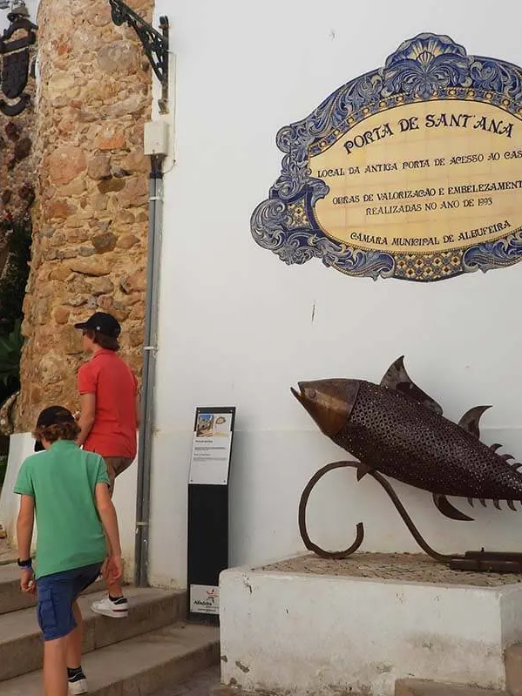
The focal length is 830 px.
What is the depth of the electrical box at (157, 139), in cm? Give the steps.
Endpoints: (156, 119), (156, 155)
True size: about 26.0 cm
Apparent size = 155 - 119 = 36 px
Distance = focal length * true size / apparent size = 830 * 26.0 / 36 = 599.4 cm
